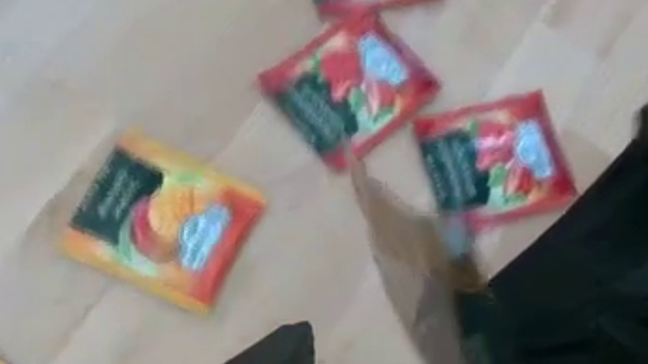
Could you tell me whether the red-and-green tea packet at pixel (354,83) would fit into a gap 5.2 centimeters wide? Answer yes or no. No
